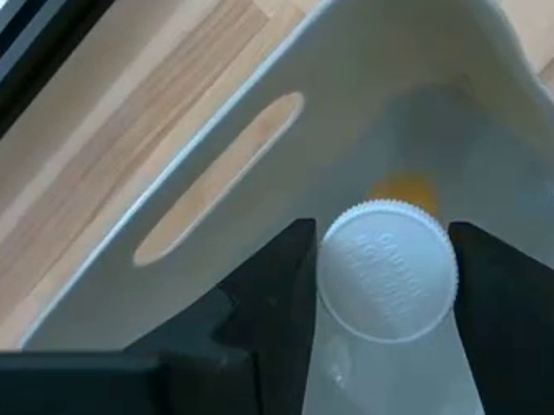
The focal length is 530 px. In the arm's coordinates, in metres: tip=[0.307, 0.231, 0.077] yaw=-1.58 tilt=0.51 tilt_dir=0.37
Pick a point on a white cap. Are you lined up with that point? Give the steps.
White cap: pixel (391, 280)
Where the gripper would land: (385, 242)
Offset right in the picture ≈ 0.002 m
Offset up in the picture ≈ -0.007 m
Picture right, in the arm's axes = (cos(yaw), sin(yaw)) = (cos(-1.58), sin(-1.58)) = (-0.009, -1.000)
Picture up, in the arm's axes = (-sin(yaw), cos(yaw)) = (1.000, -0.009)
Move = offset right × picture right + offset up × picture up = 0.002 × (-0.009, -1.000) + (-0.007) × (1.000, -0.009) = (-0.007, -0.002) m
Goal = tip + move = (0.307, 0.231) + (-0.007, -0.002) = (0.300, 0.229) m
Distance to move = √((-0.007)² + (-0.002)²) = 0.007 m
Lined up (within 0.02 m)? 0.007 < 0.02, so yes
